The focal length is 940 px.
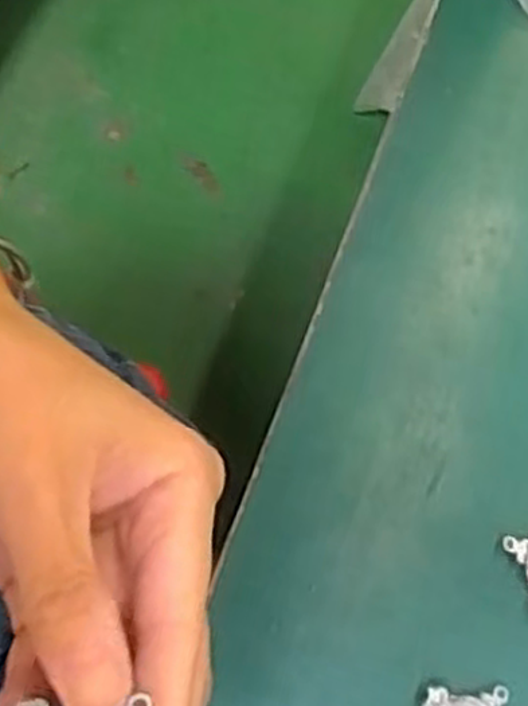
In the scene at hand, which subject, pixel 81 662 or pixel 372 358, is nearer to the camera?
pixel 81 662

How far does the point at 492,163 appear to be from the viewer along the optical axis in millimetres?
393

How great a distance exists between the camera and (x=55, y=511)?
0.707 feet

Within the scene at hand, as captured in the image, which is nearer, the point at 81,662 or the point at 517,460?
the point at 81,662

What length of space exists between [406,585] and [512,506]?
49 mm

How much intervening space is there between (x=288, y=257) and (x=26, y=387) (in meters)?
0.92

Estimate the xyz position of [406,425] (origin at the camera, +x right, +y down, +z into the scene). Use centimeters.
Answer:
(5.5, 2.7, 36.6)

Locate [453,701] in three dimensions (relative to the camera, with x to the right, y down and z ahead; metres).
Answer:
(0.064, 0.115, 0.332)

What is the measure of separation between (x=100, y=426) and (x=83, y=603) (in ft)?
0.14

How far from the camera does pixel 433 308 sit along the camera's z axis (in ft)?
1.24

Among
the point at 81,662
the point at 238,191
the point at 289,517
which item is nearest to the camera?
the point at 81,662

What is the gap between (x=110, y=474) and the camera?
0.23 m

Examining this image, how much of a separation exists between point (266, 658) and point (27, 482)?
15.6 centimetres

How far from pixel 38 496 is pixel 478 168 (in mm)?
251

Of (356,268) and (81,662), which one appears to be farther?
(356,268)

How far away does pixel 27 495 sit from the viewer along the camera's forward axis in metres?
0.22

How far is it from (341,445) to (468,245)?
0.322 ft

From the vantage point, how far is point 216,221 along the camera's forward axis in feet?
3.82

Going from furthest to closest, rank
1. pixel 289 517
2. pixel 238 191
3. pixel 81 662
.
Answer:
pixel 238 191 > pixel 289 517 > pixel 81 662

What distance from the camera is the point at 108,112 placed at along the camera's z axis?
1.22 meters

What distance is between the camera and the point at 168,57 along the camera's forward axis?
1216 mm

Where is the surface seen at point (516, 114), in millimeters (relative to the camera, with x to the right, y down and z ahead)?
(110, -103, 398)

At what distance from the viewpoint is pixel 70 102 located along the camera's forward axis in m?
1.23
